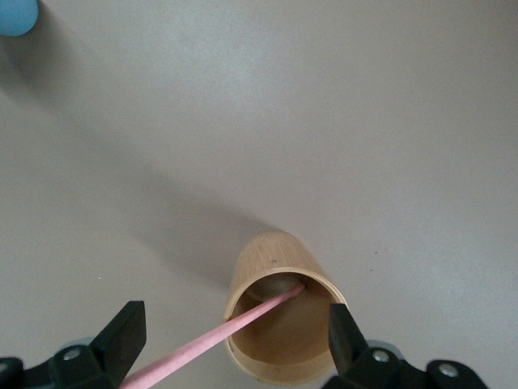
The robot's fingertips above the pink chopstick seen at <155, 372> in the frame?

Yes.

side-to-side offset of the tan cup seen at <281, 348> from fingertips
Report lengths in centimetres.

Close to 2.7 cm right.

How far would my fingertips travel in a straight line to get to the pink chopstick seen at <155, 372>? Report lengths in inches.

roughly 2.2 in

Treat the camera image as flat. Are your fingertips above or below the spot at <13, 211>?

In the camera image, the fingertips are below the spot at <13, 211>.

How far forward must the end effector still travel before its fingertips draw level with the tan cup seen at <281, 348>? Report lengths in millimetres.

The tan cup seen at <281, 348>: 65 mm.

